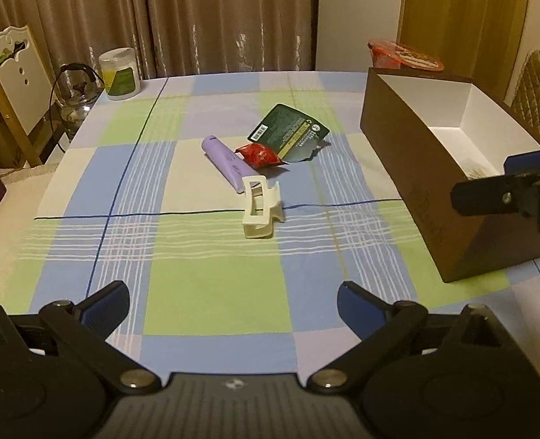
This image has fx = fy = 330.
From the surface at column 66, row 140 to the surface at column 33, row 51 it is 421 mm.
From the viewpoint of this photo, the cream clip at pixel column 259, row 206 is 398 mm away.
The brown box at pixel column 416, row 171 sits 399 mm from the camera.
In this image, the depth of the purple tube at pixel column 224, row 162 is roughly 470 mm.
The straight-line distance between the brown box at pixel column 416, row 171 and the purple tube at pixel column 224, row 162 is 271 mm.
Relative to the camera, the surface at column 199, row 4 sits at a depth of 1320 mm.
The z-distance from the camera to the surface at column 66, row 140 is 1136 mm.
Seen from the camera, the surface at column 217, row 334 lies at a depth of 306 mm.
